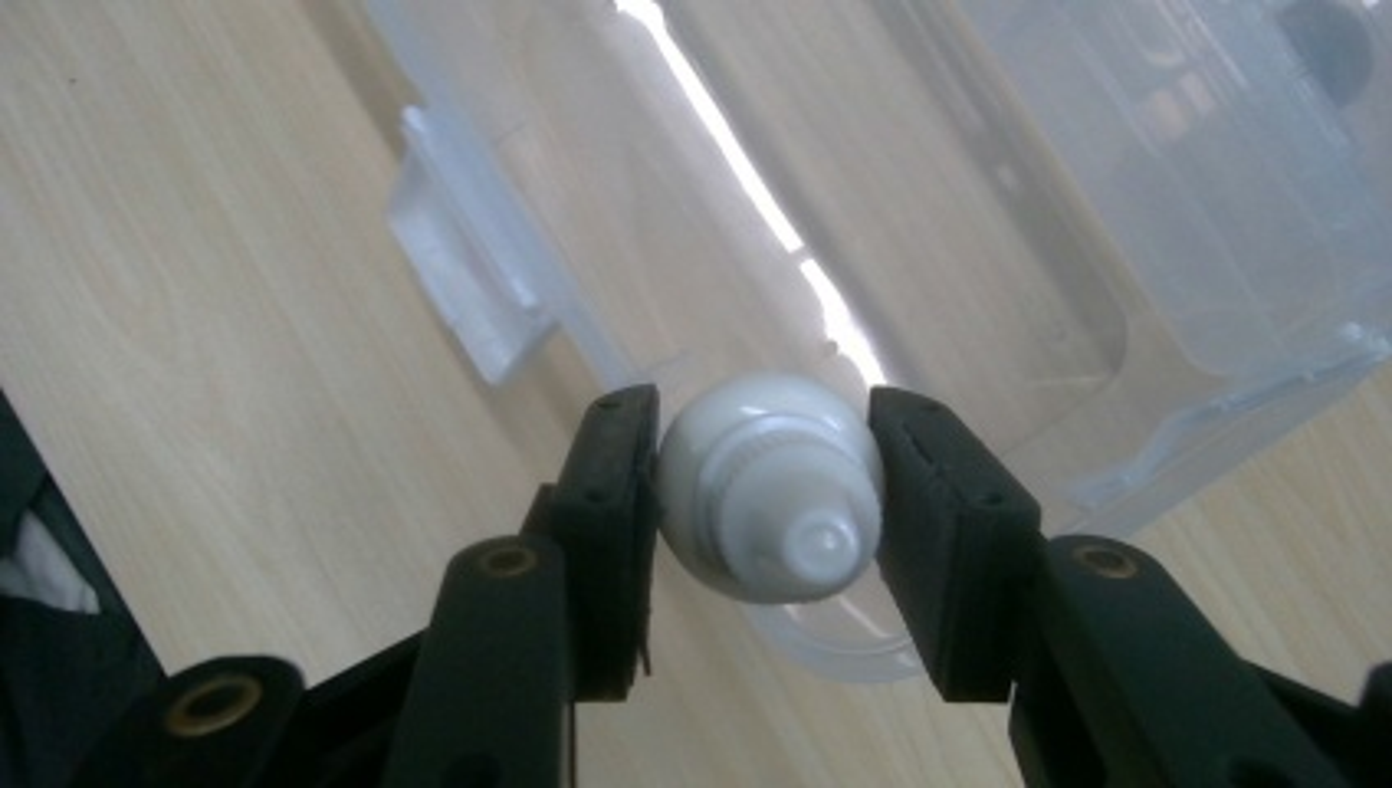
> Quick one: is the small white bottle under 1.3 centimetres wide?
no
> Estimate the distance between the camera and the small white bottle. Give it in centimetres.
about 8.0 centimetres
